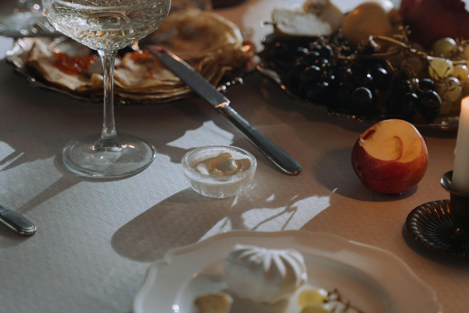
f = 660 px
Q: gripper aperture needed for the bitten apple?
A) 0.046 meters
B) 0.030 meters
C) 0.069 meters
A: C
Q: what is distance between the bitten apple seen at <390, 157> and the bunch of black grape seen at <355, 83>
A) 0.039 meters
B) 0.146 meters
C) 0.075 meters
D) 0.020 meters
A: B
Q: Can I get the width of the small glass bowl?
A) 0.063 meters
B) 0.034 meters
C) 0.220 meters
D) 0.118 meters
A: A
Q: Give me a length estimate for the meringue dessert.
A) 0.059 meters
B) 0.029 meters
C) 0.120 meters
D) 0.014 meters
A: A
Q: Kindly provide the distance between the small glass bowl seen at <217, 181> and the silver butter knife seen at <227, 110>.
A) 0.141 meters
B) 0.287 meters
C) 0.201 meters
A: A
